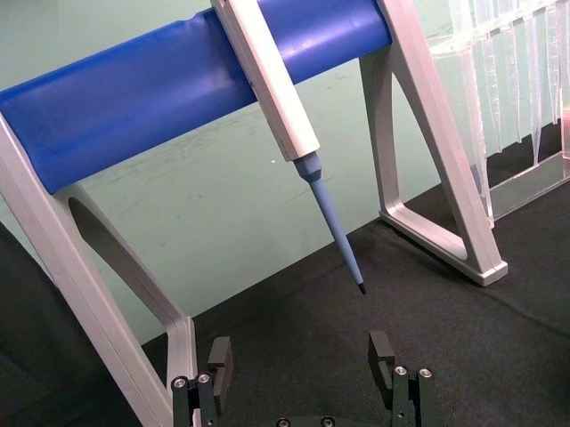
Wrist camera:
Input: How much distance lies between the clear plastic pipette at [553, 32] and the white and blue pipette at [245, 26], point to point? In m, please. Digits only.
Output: 0.322
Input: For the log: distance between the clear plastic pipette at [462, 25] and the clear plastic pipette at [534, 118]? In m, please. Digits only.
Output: 0.192
